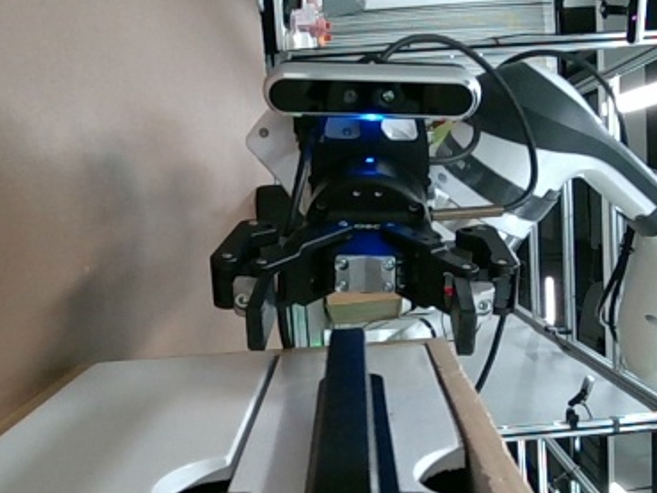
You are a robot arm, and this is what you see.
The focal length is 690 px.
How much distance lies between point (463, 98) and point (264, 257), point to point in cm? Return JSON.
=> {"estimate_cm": 13.1}
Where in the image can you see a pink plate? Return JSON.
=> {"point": null}
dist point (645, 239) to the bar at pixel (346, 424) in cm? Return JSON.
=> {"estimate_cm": 48.1}
